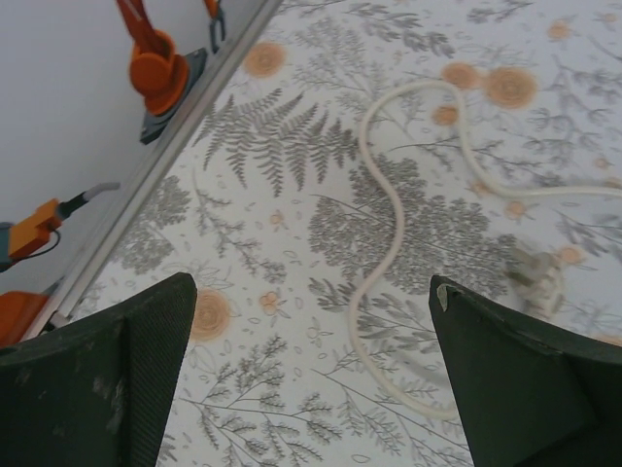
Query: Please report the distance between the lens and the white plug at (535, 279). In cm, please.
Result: It's about 24 cm away.
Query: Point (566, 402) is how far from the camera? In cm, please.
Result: Roughly 7 cm.
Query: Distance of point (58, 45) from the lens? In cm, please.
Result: It's 29 cm away.
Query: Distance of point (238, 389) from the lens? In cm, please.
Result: It's roughly 28 cm from the lens.
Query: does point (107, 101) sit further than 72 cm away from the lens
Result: No.
